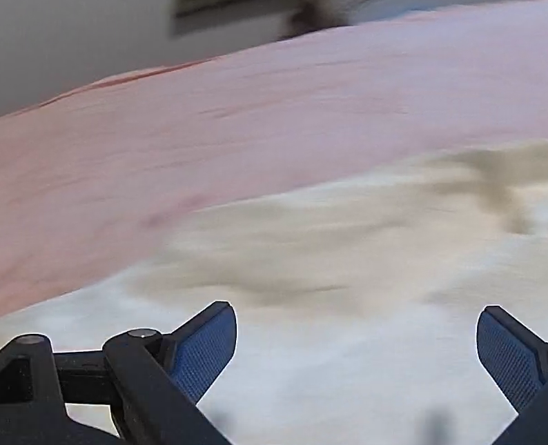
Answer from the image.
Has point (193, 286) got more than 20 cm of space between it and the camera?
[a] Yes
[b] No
[a]
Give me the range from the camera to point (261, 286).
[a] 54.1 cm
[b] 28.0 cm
[b]
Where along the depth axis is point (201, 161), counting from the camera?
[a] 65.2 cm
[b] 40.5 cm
[b]
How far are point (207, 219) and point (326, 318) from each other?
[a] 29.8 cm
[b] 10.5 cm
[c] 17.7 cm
[b]
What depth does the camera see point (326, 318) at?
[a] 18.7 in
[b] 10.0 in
[b]
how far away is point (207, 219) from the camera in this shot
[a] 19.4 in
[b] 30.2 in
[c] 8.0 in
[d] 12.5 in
[d]
